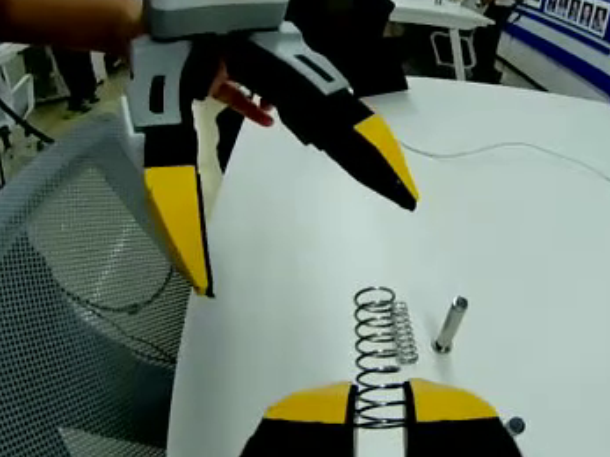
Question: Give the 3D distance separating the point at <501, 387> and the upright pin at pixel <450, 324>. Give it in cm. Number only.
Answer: 7.0

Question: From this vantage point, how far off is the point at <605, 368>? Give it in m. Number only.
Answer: 0.226

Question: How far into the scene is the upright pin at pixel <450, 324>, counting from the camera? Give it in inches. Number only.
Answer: 9.6

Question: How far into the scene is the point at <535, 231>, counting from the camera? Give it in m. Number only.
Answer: 0.366

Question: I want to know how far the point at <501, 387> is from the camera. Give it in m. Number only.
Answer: 0.235

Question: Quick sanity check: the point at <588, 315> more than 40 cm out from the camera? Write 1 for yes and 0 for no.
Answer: 0

